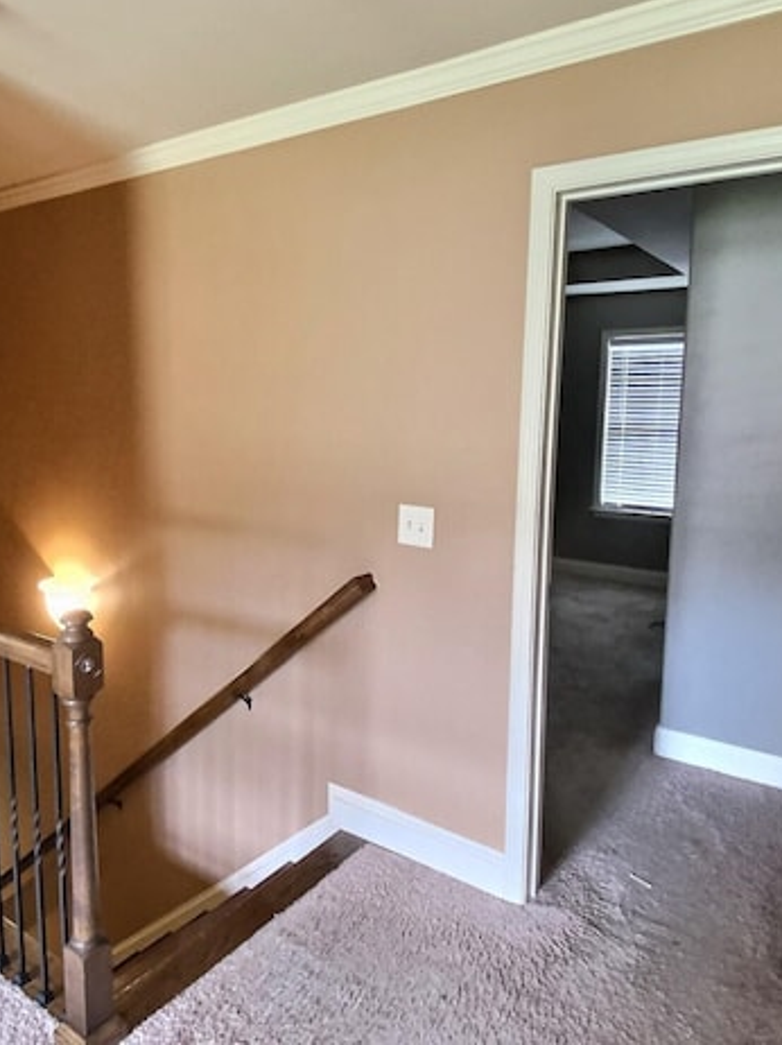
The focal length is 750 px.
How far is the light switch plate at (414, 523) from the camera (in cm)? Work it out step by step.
Edges: (415, 504), (415, 548)
Actual size ≈ 13.8 cm
Size in the image = 548 − 504 = 44 px
Depth = focal length × actual size ÷ size in the image = 750 × 13.8 ÷ 44 = 235.2 cm
